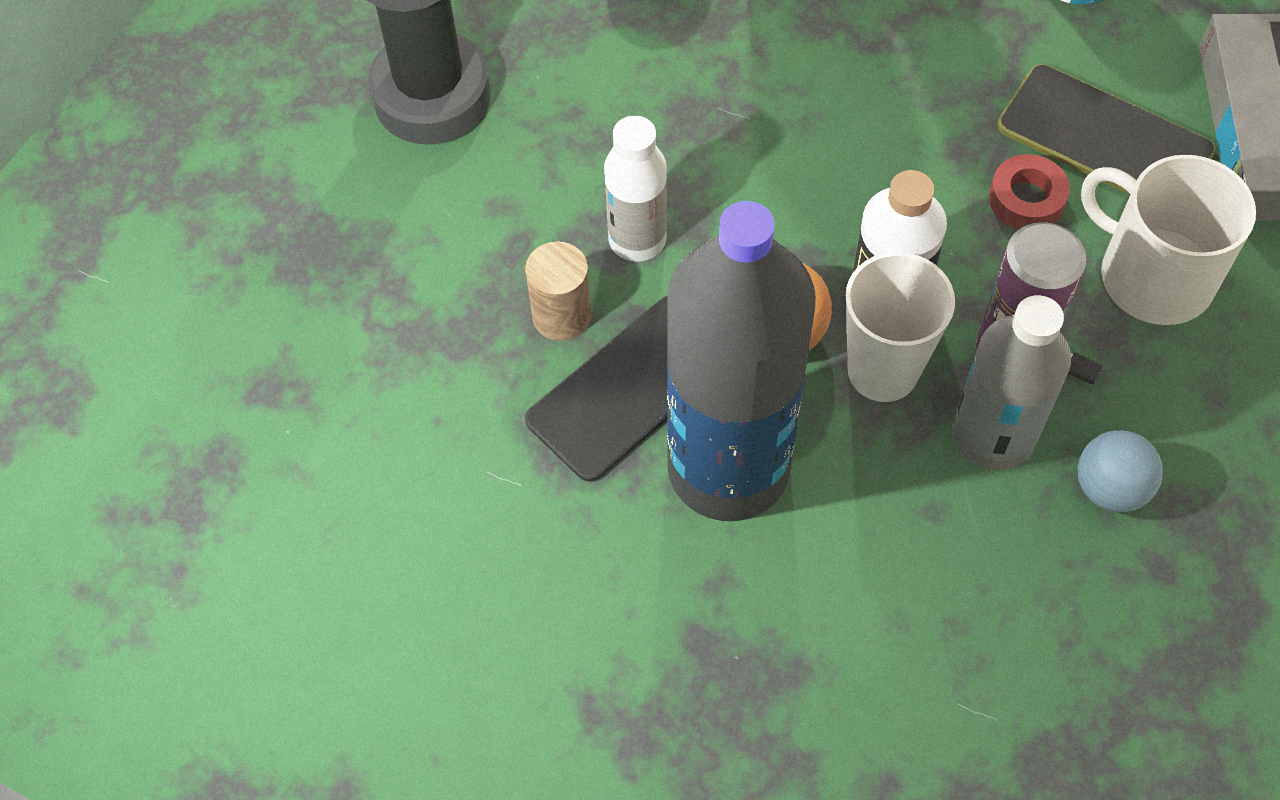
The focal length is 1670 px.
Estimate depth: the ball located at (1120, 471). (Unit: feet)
3.7

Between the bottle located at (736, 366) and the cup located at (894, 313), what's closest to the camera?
bottle

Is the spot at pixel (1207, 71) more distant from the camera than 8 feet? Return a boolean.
false

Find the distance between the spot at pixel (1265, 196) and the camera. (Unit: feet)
4.1

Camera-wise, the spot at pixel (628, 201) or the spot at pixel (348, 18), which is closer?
spot at pixel (628, 201)

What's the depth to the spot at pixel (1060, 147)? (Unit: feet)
4.3

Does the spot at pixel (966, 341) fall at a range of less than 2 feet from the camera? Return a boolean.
false

